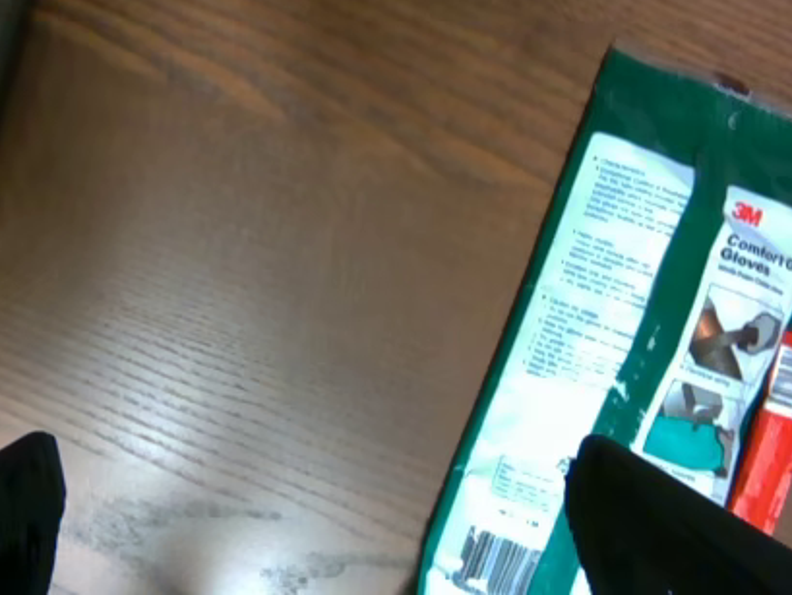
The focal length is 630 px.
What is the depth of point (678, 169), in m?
0.291
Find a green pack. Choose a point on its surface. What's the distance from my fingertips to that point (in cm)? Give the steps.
Where the fingertips would meet: pixel (304, 469), depth ≈ 9.5 cm
Green pack: pixel (690, 225), depth ≈ 29.0 cm
Ahead = object depth - fingertip depth = 29.0 - 9.5 = 19.5 cm
Right of the fingertips ≈ 17.7 cm
Down from the fingertips ≈ -4.3 cm
Distance = sqrt(ahead^2 + right^2 + down^2) = sqrt(19.5^2 + 17.7^2 + (-4.3)^2) = 26.7 cm
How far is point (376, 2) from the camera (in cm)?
28.9
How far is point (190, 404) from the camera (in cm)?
30.3
